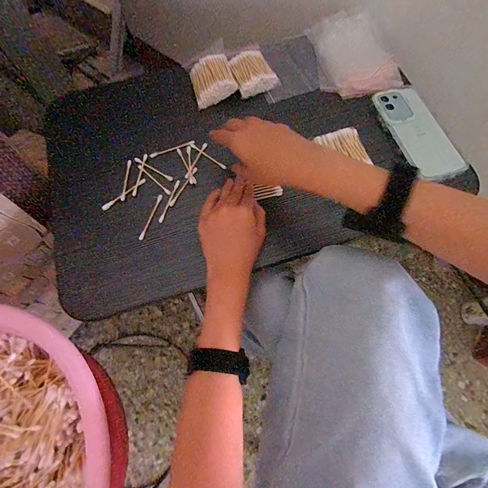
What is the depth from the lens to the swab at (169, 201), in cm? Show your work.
Edge pixels: (179, 180), (159, 223)
Real size across the view: about 6.6 cm
Size in the image = sqrt((179 - 159)^2 + (223 - 180)^2) = 47 px
Focal length: about 280 px
Distance from the camera = focal length * real size / size in the image = 280 * 6.6 / 47 = 39.3 cm
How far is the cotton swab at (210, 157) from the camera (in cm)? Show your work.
Edge pixels: (190, 143), (226, 168)
Real size across the view: about 6.6 cm
Size in the image = sqrt((226 - 190)^2 + (168 - 143)^2) = 44 px
Distance from the camera = focal length * real size / size in the image = 280 * 6.6 / 44 = 42.0 cm
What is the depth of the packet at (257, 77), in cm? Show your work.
Edge pixels: (245, 50), (262, 93)
Real size across the view: about 7.4 cm
Size in the image = sqrt((262 - 245)^2 + (93 - 50)^2) = 46 px
Distance from the camera = focal length * real size / size in the image = 280 * 7.4 / 46 = 45.0 cm
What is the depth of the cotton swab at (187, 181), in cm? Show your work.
Edge pixels: (196, 167), (168, 207)
Real size across the view: about 6.8 cm
Size in the image = sqrt((196 - 168)^2 + (207 - 167)^2) = 49 px
Distance from the camera = focal length * real size / size in the image = 280 * 6.8 / 49 = 38.9 cm
